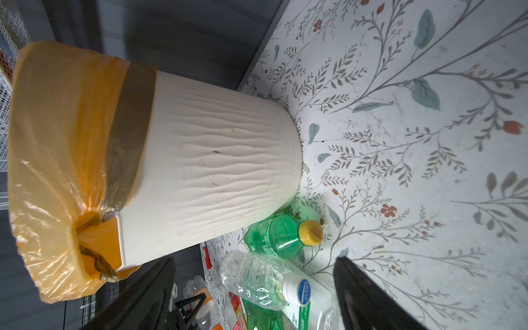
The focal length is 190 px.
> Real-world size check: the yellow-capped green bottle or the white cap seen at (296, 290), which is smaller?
The white cap.
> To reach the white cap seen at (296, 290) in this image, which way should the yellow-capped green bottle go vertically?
Down.
